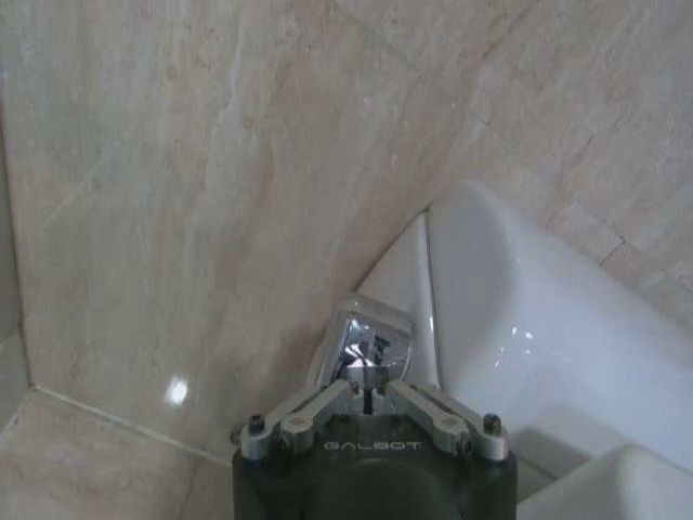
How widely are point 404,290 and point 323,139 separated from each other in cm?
12.4

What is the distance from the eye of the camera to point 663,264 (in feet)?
1.16

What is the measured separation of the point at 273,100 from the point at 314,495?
254 millimetres

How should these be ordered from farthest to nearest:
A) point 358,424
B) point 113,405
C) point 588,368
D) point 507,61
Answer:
1. point 113,405
2. point 507,61
3. point 588,368
4. point 358,424

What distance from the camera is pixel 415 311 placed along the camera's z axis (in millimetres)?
253

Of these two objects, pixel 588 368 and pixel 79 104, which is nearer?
pixel 588 368

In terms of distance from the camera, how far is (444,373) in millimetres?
209

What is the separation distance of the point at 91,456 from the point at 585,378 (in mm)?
694

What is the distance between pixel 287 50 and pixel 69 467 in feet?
2.02

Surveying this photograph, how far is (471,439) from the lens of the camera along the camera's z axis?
133mm

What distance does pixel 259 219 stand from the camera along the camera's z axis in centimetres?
36.3

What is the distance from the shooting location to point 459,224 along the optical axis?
0.878ft

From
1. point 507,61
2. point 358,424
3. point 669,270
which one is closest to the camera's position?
point 358,424

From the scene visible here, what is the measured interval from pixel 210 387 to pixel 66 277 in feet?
0.69

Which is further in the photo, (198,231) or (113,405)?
(113,405)

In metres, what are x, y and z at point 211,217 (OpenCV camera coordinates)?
(-0.143, -0.036, 0.368)

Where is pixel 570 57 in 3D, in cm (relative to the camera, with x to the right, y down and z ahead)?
(17.0, -11.8, 26.7)

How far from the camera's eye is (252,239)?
37.6 cm

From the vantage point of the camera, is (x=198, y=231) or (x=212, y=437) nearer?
(x=198, y=231)

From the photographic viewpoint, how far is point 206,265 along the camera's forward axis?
1.312 feet

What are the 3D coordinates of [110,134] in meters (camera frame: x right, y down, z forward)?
(-0.226, -0.092, 0.333)

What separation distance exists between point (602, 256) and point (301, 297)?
32.0 cm

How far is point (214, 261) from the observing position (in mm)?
395
